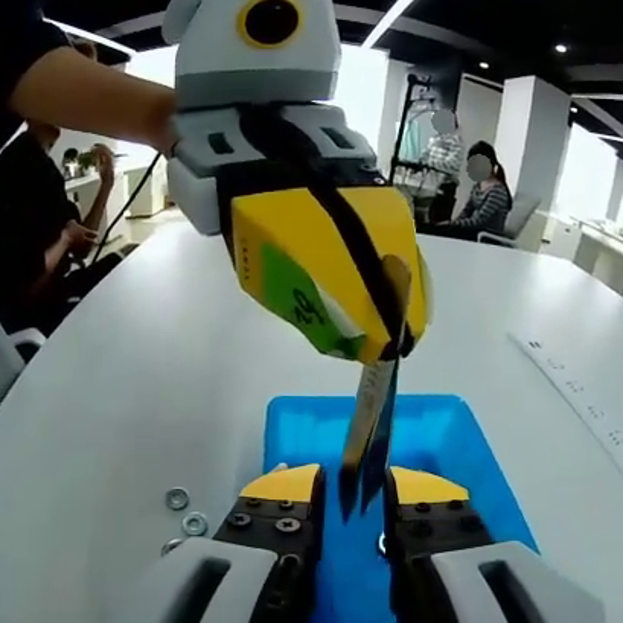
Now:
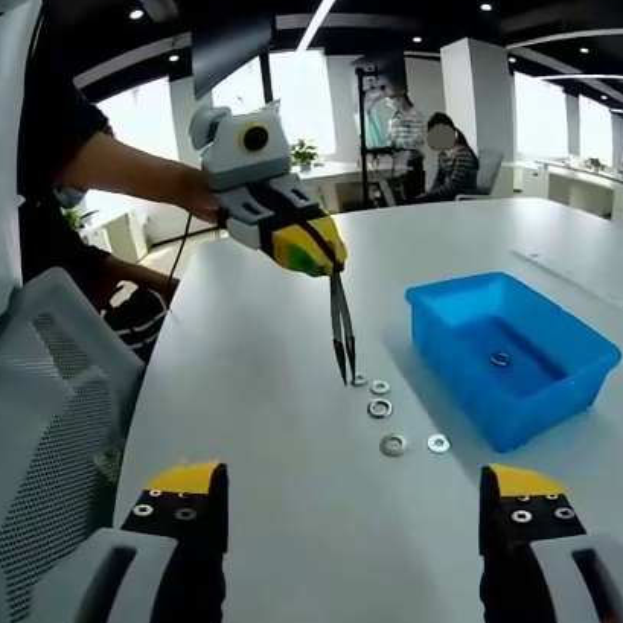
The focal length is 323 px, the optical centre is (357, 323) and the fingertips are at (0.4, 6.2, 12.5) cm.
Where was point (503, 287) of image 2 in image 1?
[450, 419]
